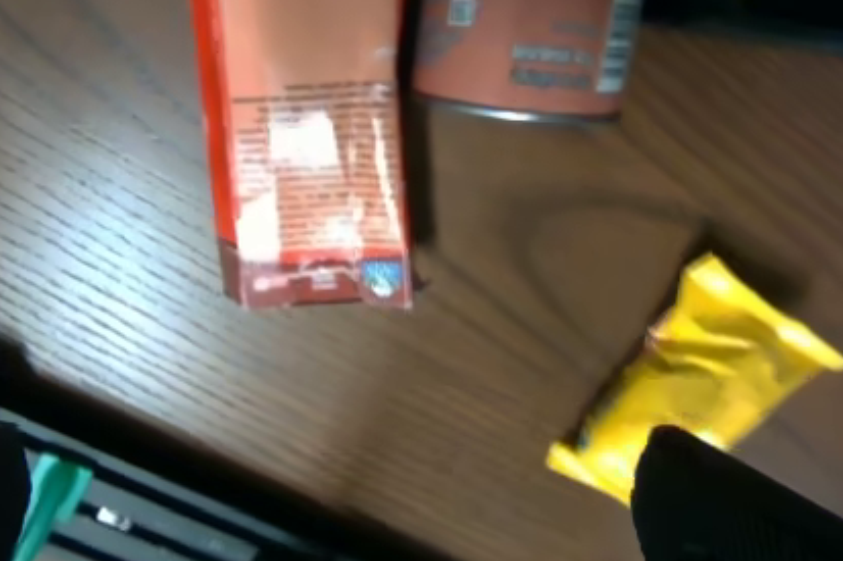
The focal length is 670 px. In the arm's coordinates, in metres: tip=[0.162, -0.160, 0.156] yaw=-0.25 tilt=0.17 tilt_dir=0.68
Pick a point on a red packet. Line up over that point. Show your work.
Red packet: at (303, 84)
Going straight down, the gripper lands at: (284, 208)
Gap right in the picture ≈ 0.005 m
Gap up in the picture ≈ 0.040 m
Picture right, in the arm's axes = (cos(yaw), sin(yaw)) = (cos(-0.25), sin(-0.25)) = (0.969, -0.247)
Picture up, in the arm's axes = (-sin(yaw), cos(yaw)) = (0.247, 0.969)
Move = gap right · picture right + gap up · picture up = 0.005 · (0.969, -0.247) + 0.040 · (0.247, 0.969) = (0.015, 0.038) m
Goal = tip + move = (0.162, -0.160) + (0.015, 0.038) = (0.177, -0.122) m
Distance to move = √(0.015² + 0.038²) = 0.041 m
Lined up to begin with (within 0.02 m)? 0.041 ≥ 0.02, so no
